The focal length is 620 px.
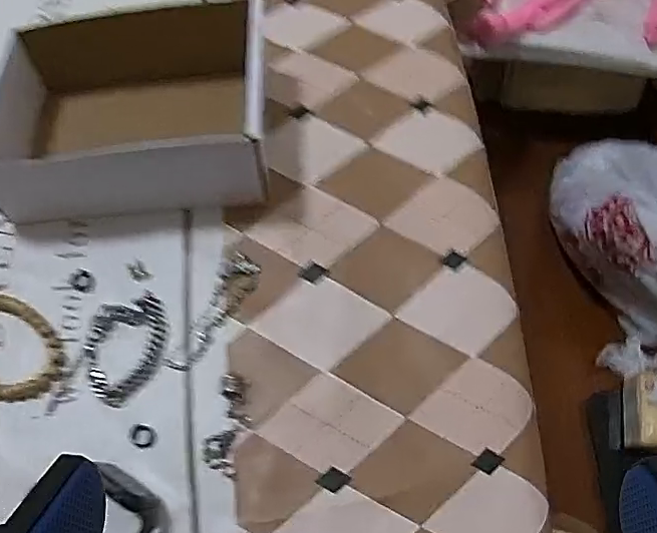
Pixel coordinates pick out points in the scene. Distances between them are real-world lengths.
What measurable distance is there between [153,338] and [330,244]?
11.7 centimetres

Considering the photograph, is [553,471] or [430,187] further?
[553,471]

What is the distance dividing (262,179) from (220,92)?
10.0 centimetres

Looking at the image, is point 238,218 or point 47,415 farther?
point 238,218

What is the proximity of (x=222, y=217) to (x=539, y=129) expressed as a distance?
2.309ft

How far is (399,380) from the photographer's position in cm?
33.2

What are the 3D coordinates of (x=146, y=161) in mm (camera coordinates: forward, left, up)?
(328, 100, 58)

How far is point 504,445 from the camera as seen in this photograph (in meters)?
0.314

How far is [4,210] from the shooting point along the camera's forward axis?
362mm

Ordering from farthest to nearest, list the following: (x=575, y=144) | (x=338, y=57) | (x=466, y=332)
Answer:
(x=575, y=144) > (x=338, y=57) > (x=466, y=332)

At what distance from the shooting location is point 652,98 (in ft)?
2.907

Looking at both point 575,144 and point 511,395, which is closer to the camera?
point 511,395

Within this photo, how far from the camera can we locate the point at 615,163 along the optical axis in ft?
2.555

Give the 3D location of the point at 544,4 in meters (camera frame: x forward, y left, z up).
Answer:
(0.781, -0.299, 0.373)

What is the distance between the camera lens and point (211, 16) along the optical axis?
0.377 metres

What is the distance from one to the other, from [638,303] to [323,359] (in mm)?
560

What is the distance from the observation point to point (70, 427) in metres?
0.322

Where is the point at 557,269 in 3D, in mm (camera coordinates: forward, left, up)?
(829, -320, -2)

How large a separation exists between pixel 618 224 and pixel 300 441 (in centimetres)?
51.9

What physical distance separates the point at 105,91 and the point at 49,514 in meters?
0.391

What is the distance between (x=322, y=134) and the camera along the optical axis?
40.2 cm

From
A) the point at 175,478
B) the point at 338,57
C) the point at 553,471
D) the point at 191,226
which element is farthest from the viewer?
the point at 553,471

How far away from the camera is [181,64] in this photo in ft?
1.358
